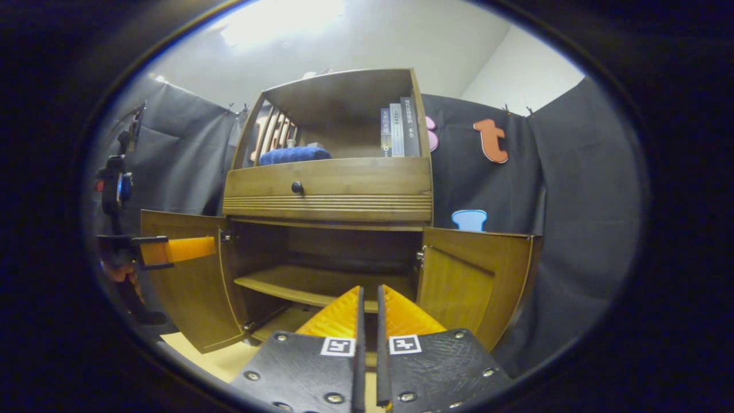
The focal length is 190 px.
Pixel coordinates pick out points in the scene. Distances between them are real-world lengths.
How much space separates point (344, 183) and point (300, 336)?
1.020 ft

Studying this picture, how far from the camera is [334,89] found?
20.61 inches

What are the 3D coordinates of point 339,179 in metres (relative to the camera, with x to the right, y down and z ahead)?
(-0.054, -0.073, 0.350)

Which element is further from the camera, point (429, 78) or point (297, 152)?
point (429, 78)

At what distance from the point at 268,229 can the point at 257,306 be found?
1.063 ft

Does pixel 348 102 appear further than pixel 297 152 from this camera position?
Yes

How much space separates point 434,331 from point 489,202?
757 mm

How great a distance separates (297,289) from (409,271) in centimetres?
36.3

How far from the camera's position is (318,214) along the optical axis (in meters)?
0.34

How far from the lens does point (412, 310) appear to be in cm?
9.9

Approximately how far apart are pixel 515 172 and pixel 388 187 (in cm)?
73.2

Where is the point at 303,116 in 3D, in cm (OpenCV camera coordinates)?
(-29.2, -49.9, 70.0)

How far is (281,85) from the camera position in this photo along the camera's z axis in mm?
479

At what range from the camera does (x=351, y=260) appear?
625 mm

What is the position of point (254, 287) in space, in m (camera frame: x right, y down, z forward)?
(-0.311, 0.238, 0.397)

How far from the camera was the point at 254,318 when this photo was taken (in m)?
0.45

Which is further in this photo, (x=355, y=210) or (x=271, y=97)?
(x=271, y=97)

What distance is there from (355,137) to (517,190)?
2.575 ft

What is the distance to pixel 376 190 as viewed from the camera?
33.5 centimetres

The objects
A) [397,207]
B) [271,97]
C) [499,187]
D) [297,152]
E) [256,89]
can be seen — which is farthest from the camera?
[256,89]

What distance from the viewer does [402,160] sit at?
0.34 metres

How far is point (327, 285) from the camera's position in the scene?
47.5cm

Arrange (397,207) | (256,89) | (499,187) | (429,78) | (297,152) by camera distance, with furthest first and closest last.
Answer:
(429,78)
(256,89)
(499,187)
(297,152)
(397,207)
